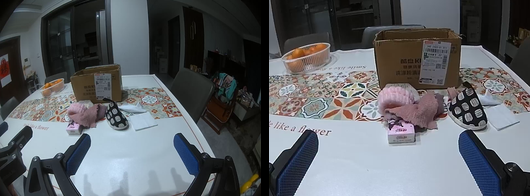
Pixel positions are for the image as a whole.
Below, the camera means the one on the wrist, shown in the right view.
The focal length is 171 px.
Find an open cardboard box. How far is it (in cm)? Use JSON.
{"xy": [417, 57], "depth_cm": 44.5}
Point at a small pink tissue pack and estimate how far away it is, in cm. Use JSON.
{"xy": [401, 134], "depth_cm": 31.2}
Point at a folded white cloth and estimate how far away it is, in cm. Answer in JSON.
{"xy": [503, 120], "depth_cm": 32.8}
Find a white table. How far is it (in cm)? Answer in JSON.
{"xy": [362, 185], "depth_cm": 24.3}
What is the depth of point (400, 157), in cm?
29.2
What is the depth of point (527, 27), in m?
2.01
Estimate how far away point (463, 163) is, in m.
0.26
